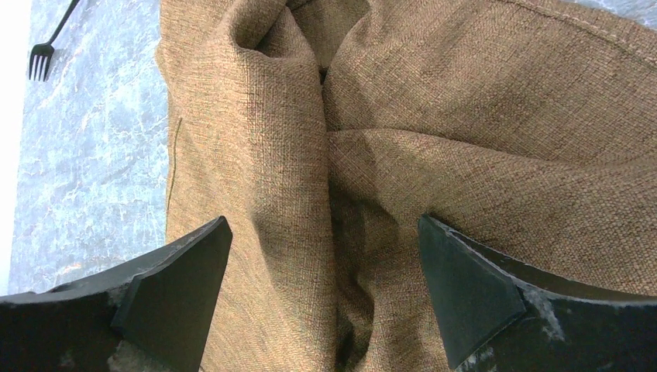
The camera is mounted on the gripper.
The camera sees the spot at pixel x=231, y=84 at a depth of 14.8 cm.
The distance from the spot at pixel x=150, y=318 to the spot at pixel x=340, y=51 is 14.9 cm.
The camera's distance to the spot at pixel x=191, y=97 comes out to 17.3 cm.
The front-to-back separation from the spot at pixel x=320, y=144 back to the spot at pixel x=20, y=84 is 41.9 cm.
